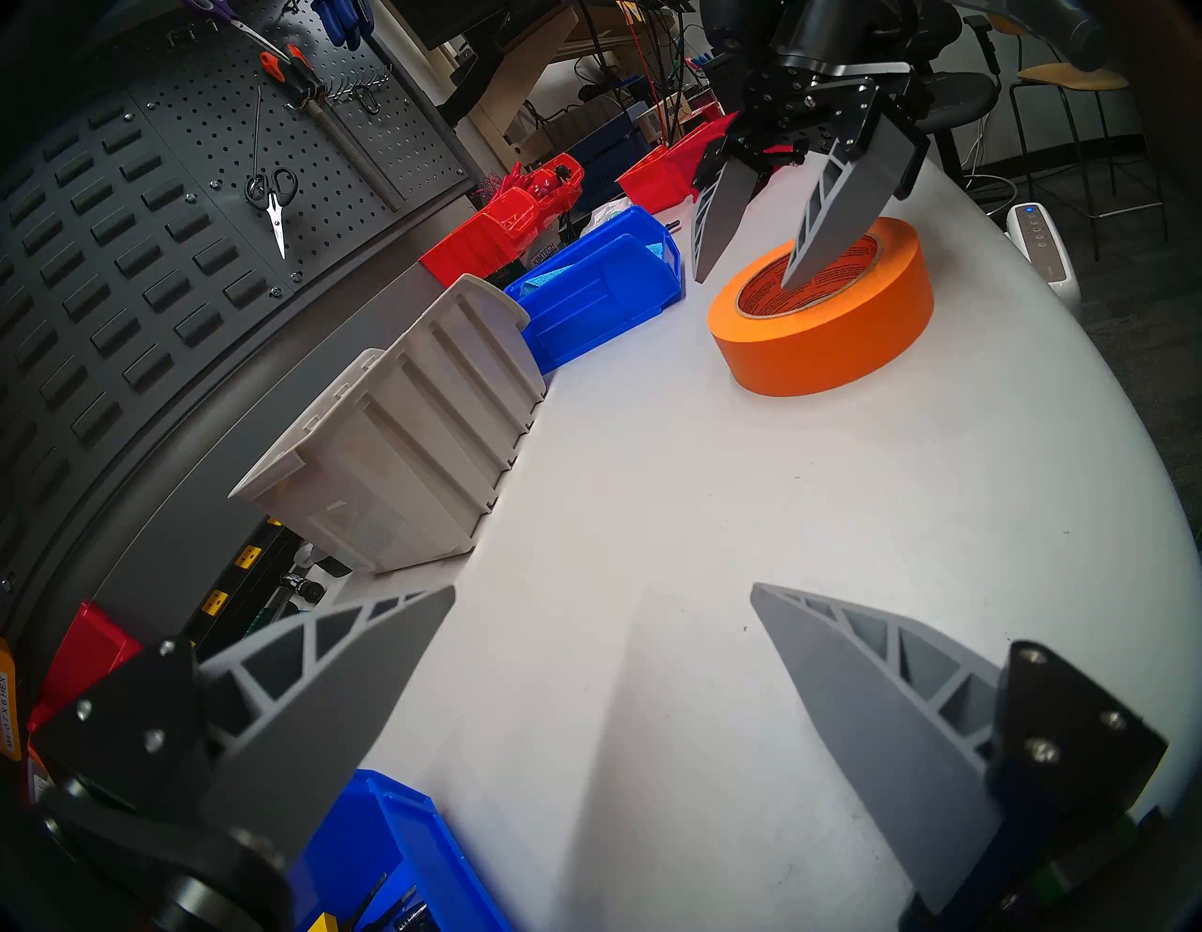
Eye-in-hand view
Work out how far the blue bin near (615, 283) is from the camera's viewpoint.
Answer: Estimated at 391 mm.
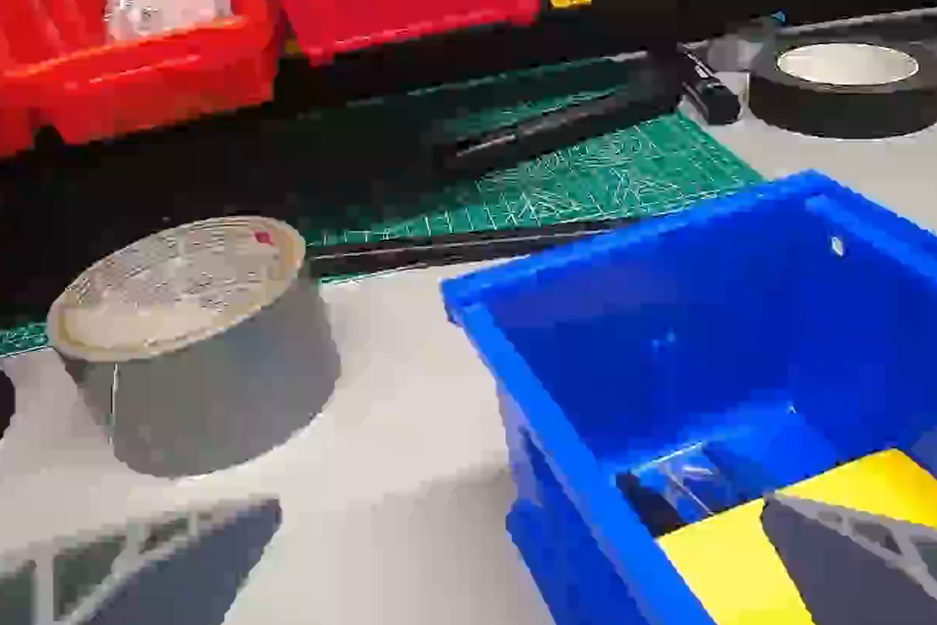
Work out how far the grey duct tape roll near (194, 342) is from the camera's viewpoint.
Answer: Estimated at 212 mm.
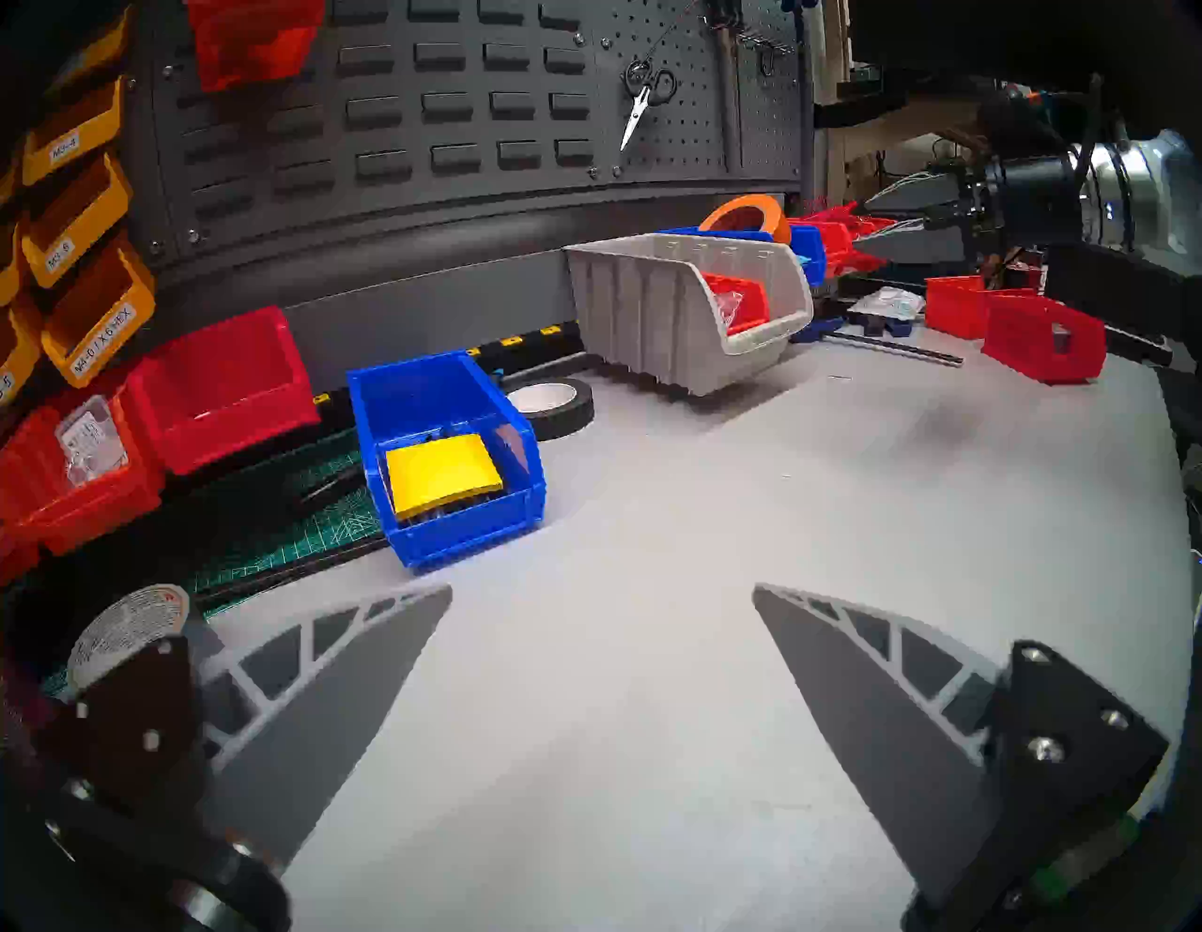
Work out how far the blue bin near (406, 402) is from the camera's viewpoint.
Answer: Estimated at 404 mm.
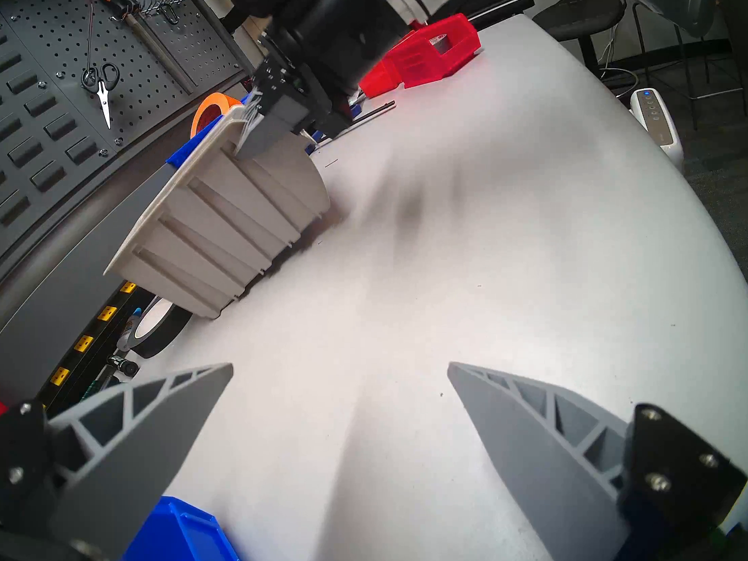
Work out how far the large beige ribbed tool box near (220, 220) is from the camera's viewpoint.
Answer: Estimated at 304 mm.
